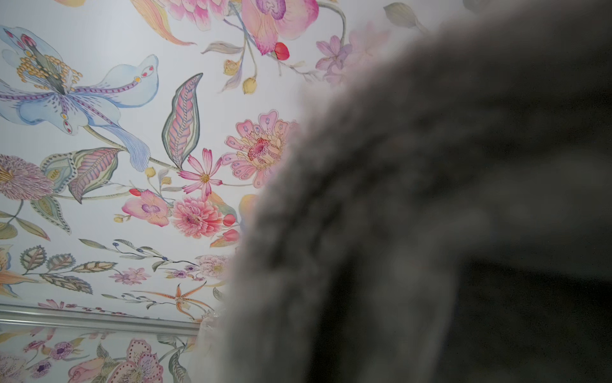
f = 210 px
**Question:** How much is the distance from point 203,168 to point 138,260 (cm)? Digits only.
**Answer:** 32.6

**Question:** How far away from the viewer does point 221,119 sit (cm)? Digits only.
**Answer:** 33.9

**Question:** Verify: point 262,99 has smaller depth from the camera than point 81,317. (Y/N)
**Answer:** Y

